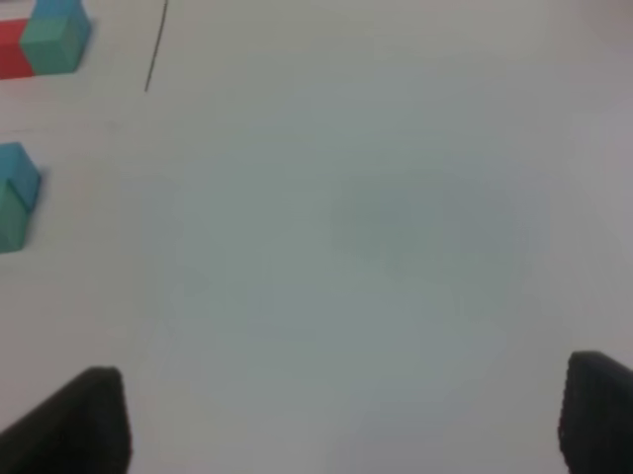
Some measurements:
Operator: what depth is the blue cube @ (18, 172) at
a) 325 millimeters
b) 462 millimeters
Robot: b)
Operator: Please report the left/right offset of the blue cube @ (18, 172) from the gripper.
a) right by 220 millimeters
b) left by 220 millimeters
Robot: b)
